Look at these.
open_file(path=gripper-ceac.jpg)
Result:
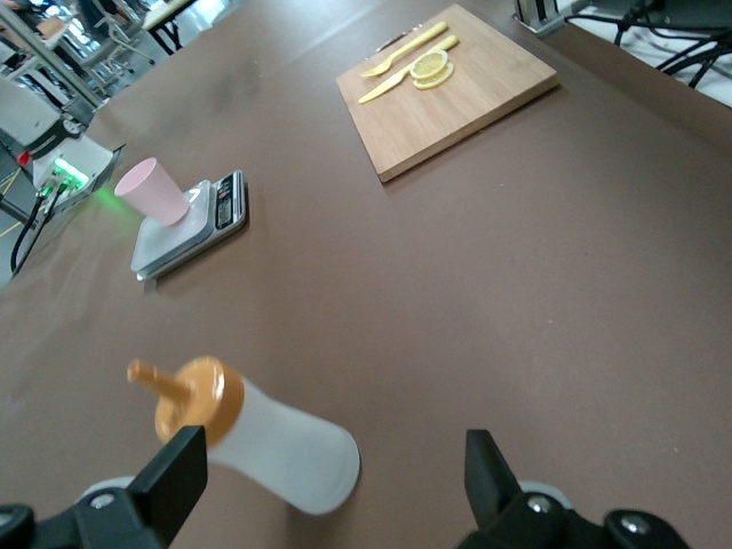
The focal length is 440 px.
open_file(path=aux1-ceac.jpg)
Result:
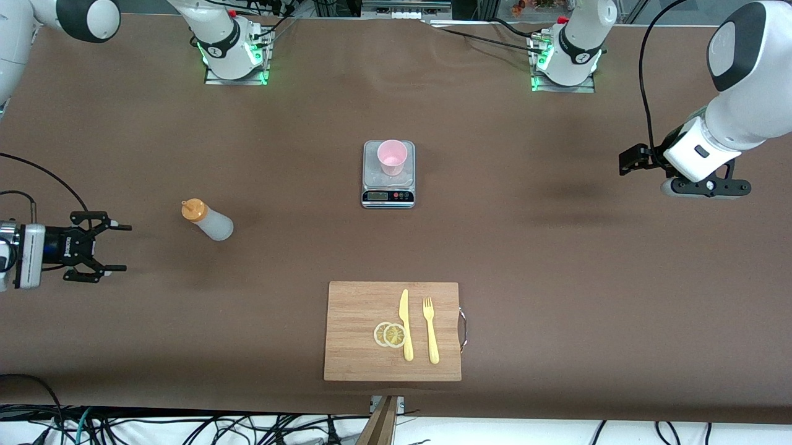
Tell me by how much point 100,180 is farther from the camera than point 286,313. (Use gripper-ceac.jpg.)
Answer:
0.622 m
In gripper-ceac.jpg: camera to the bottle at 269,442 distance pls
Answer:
0.286 m
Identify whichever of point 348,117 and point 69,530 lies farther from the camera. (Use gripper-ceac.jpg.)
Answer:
point 348,117
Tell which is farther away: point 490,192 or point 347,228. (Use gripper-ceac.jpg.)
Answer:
point 347,228
